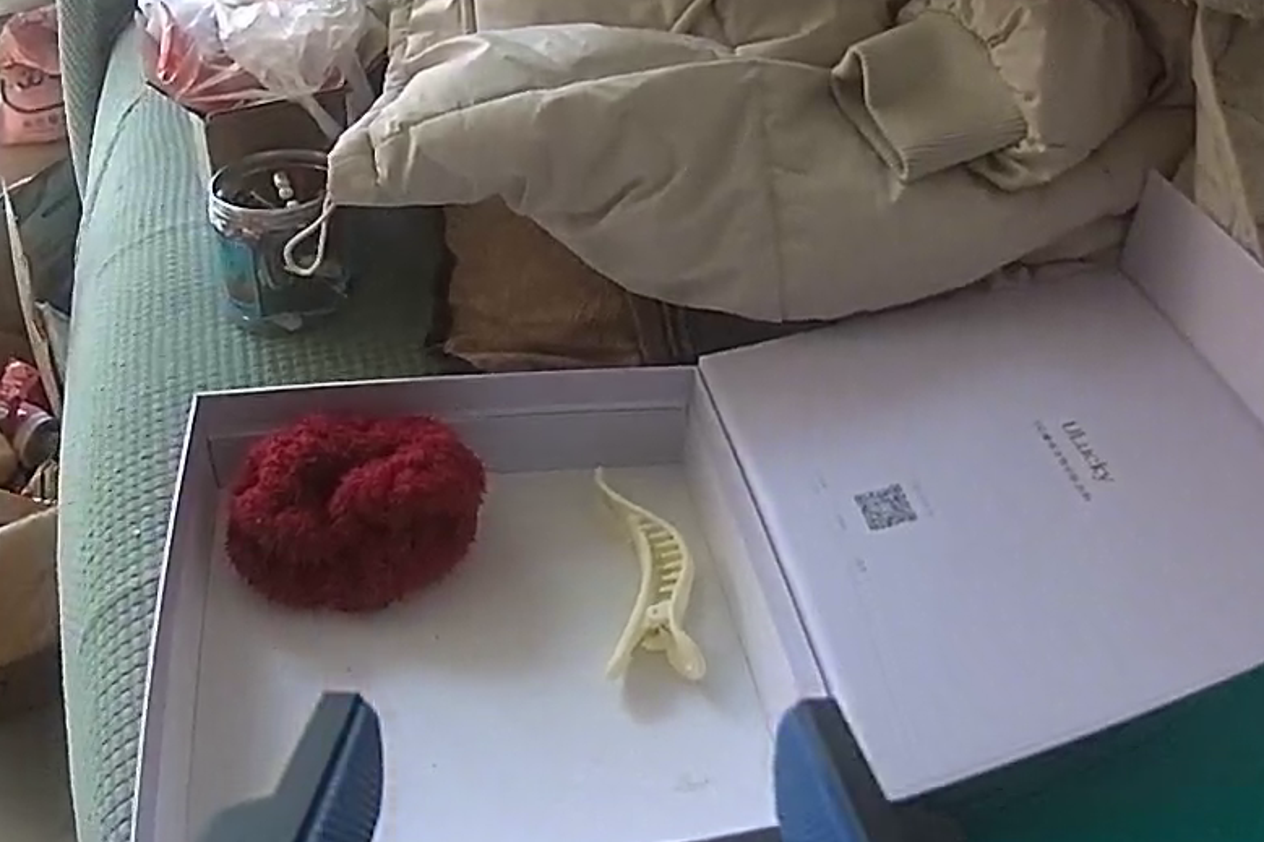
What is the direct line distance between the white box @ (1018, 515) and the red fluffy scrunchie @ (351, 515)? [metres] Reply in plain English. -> distance from the white box @ (1018, 515) to the red fluffy scrunchie @ (351, 515) is roughly 0.255 m
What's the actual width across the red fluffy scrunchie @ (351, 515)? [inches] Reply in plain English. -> In reality, the red fluffy scrunchie @ (351, 515) is 4.0 in wide.
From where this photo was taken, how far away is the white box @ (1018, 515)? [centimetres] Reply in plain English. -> The distance between the lens and the white box @ (1018, 515) is 34.6 cm.
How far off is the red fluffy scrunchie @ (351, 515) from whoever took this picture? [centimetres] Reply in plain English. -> The red fluffy scrunchie @ (351, 515) appears at a camera distance of 38.3 cm.
